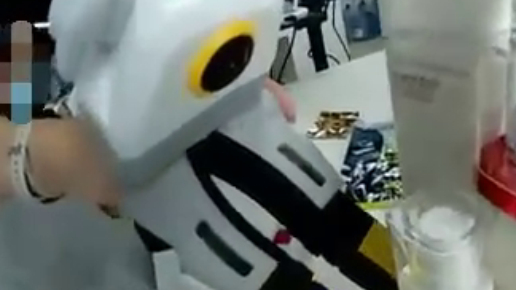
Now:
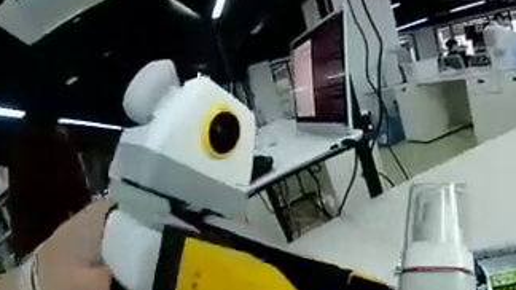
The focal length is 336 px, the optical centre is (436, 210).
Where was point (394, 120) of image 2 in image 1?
[372, 16]
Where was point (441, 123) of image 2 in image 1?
hidden
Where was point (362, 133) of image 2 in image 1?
[307, 11]
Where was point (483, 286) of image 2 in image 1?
[377, 152]
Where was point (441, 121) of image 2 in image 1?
hidden
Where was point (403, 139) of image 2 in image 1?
[379, 35]
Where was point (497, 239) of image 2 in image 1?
hidden
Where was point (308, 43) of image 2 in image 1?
out of view
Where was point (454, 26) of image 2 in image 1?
out of view
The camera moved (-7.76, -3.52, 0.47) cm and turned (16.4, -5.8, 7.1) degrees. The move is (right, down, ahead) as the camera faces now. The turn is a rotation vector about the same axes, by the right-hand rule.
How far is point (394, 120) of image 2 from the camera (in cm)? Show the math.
Match in image 1: (372, 16)
Lens distortion: too large to triangulate
Estimated depth ≈ 396.7 cm
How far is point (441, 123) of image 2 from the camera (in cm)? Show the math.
Match in image 1: hidden, so can't triangulate
Estimated depth ≈ 389.1 cm
